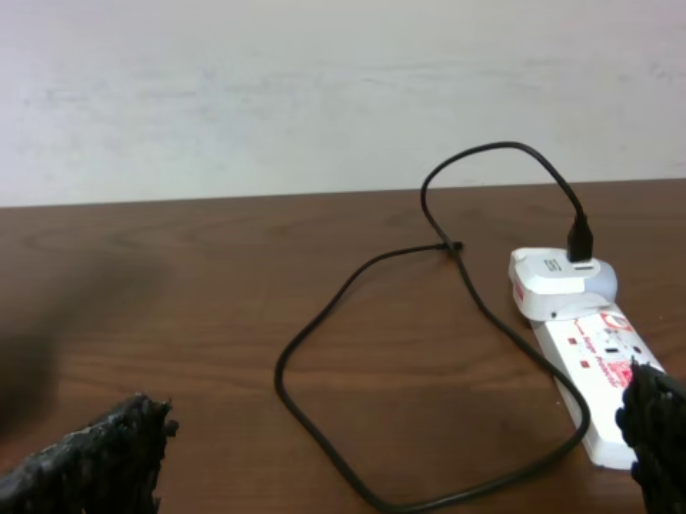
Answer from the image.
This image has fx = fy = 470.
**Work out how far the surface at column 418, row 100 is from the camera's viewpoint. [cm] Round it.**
55

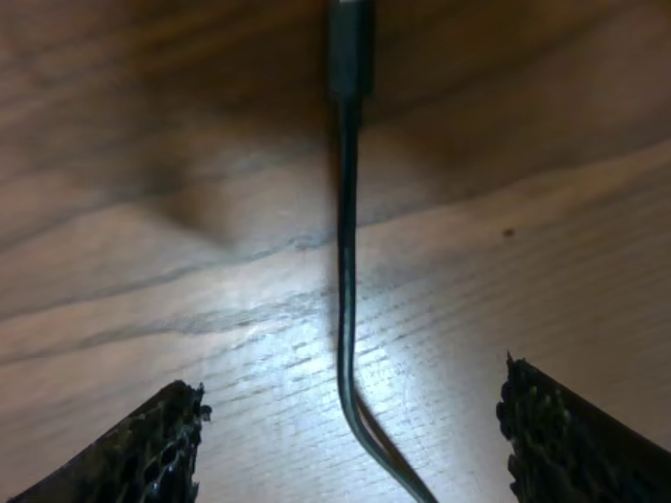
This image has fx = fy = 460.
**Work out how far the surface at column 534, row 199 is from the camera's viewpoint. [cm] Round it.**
13

